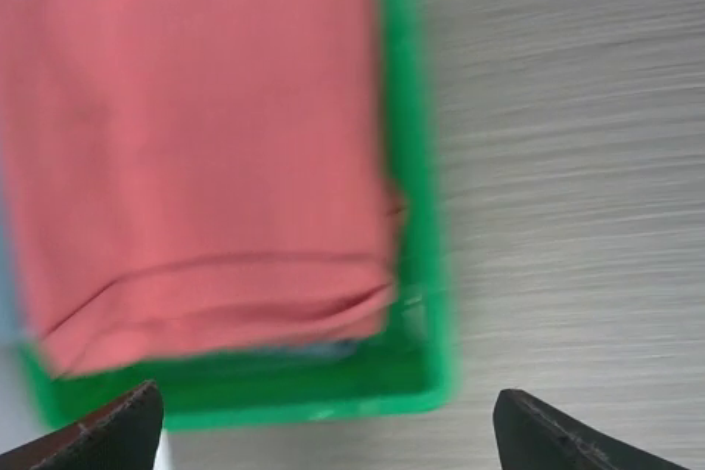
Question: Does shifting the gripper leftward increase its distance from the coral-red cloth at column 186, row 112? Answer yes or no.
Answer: no

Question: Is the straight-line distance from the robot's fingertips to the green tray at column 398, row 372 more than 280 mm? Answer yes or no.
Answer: no

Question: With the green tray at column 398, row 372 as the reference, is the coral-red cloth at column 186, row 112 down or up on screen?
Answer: up

